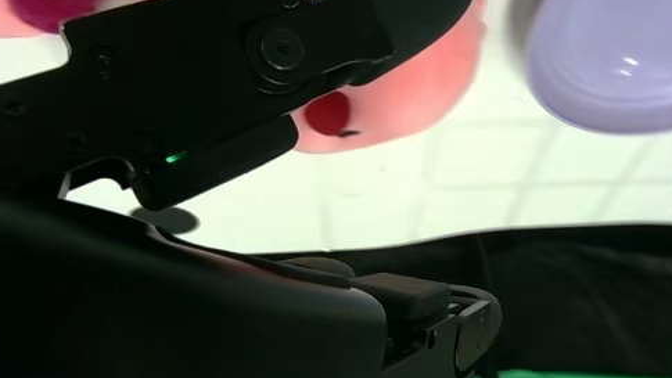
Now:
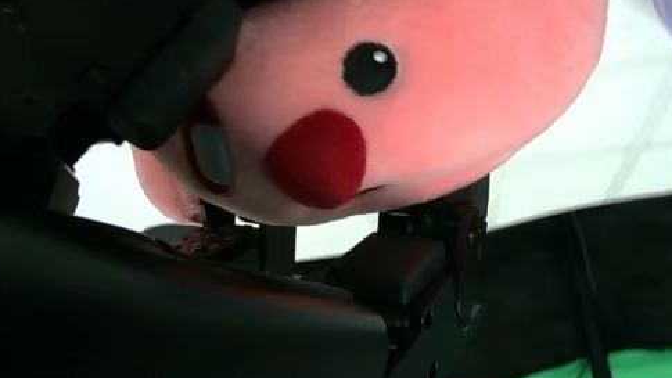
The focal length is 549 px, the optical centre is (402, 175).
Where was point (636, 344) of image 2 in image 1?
[524, 366]
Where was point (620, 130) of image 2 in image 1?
[513, 170]
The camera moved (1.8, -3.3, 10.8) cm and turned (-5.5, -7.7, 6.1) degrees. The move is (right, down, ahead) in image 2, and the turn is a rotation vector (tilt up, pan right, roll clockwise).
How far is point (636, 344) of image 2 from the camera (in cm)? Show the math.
Same point in image 1: (524, 366)
Lens distortion: small
Corrected for the turn = (524, 366) rotated by (5.5, 7.7, -6.1) degrees = (617, 297)
Disparity in y = 297 − 344 = -47 px
Pixels from centre = 297 − 175 = 122 px
Depth = (focal length × move down − pixels from centre × move ahead) / disparity = (549 × (-3.3) − 122 × 10.8) / (-47) = (-1811.7 − 1317.6) / (-47) = -3129.3 / (-47) = 66.6 cm
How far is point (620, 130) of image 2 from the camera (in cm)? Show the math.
Same point in image 1: (513, 170)
Lens distortion: small
Corrected for the turn = (513, 170) rotated by (5.5, 7.7, -6.1) degrees = (589, 100)
Disparity in x = 589 − 620 = -31 px
Pixels from centre = 589 − 402 = 187 px
Depth = (focal length × move right − pixels from centre × move ahead) / disparity = (549 × 1.8 − 187 × 10.8) / (-31) = (988.2 − 2019.6) / (-31) = -1031.4 / (-31) = 33.3 cm
